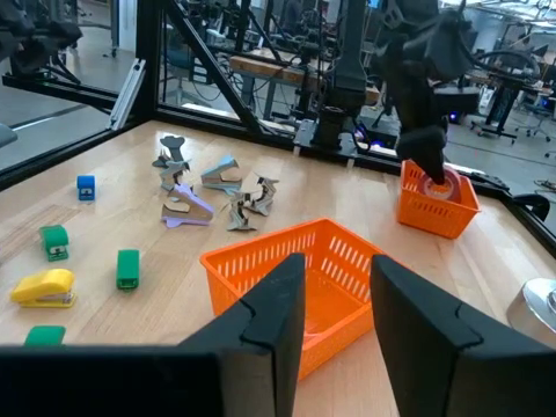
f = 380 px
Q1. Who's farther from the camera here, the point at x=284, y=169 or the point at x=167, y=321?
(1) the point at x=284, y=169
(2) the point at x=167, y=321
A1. (1) the point at x=284, y=169

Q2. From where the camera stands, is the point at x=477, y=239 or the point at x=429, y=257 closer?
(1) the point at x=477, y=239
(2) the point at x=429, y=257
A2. (2) the point at x=429, y=257

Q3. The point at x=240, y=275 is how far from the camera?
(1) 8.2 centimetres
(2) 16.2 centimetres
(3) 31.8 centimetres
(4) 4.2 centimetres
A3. (3) 31.8 centimetres

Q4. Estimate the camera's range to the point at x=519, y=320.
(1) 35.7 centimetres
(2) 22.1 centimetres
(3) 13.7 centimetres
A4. (1) 35.7 centimetres

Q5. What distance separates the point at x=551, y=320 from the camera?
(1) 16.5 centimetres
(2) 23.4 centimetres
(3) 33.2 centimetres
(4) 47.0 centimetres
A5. (3) 33.2 centimetres

